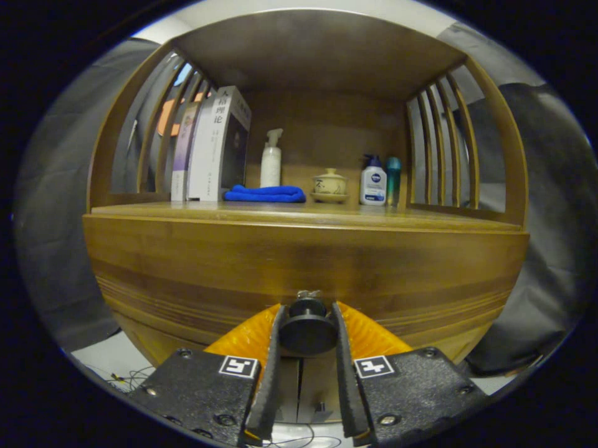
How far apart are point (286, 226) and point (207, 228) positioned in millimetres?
58

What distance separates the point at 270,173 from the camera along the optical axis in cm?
44.2

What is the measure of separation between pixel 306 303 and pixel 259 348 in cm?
5.3

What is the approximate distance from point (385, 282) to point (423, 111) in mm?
492

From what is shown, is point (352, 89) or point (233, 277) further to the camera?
point (352, 89)

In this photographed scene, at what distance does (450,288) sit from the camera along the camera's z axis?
0.136 m

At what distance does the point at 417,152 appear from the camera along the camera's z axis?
436 millimetres

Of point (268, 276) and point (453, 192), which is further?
point (453, 192)

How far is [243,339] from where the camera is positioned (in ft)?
0.289

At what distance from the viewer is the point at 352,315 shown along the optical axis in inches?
4.59

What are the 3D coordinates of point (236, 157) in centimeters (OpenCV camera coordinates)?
(-13.8, -16.6, 41.0)

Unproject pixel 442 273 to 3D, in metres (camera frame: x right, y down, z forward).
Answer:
(0.119, 0.046, 0.135)

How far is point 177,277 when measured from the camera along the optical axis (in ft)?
0.470

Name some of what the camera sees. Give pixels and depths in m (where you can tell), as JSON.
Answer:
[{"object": "countertop", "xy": [437, 219]}, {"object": "white pump bottle", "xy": [271, 160], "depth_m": 0.439}, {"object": "small metal fitting", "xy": [309, 294], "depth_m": 0.141}, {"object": "drawer", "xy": [306, 268], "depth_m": 0.139}, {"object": "slim teal bottle", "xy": [393, 179], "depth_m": 0.467}, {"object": "small lidded cup", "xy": [329, 185], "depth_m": 0.419}]

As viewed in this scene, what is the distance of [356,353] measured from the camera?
73 millimetres

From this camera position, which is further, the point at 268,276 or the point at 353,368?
the point at 268,276

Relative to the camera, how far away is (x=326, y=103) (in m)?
0.458

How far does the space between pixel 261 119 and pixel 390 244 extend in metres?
0.502
